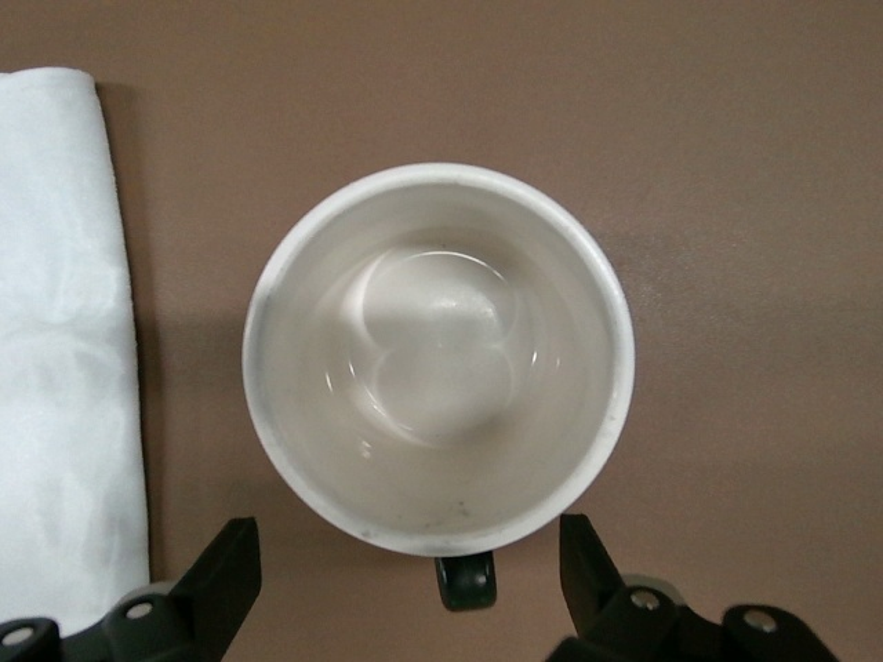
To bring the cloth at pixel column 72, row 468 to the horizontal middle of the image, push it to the right.
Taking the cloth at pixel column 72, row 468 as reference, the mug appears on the right side in the photo.
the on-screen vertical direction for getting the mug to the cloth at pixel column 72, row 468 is down
